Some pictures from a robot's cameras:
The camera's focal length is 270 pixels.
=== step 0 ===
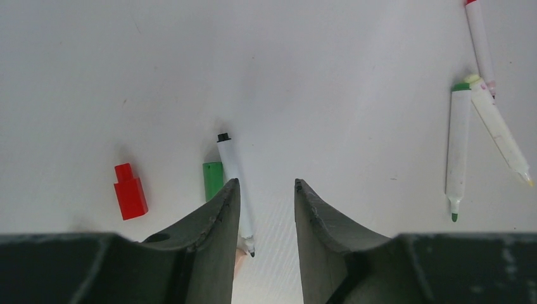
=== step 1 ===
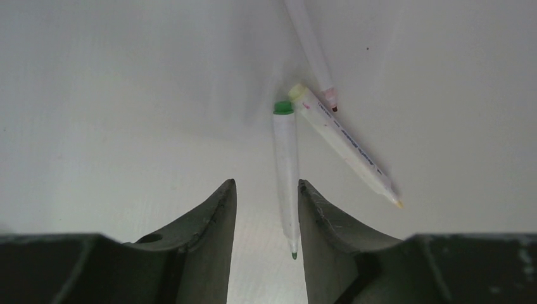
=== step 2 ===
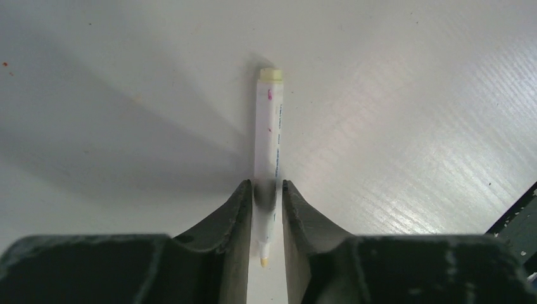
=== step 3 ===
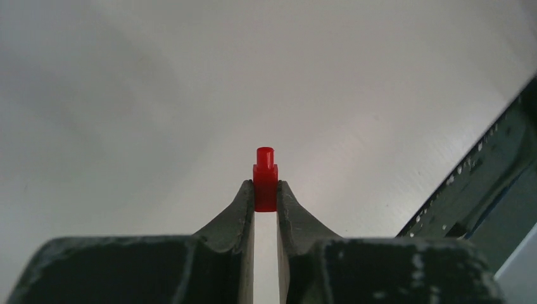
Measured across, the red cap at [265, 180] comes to 1.2 centimetres.
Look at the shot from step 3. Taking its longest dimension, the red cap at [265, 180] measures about 3.3 centimetres.
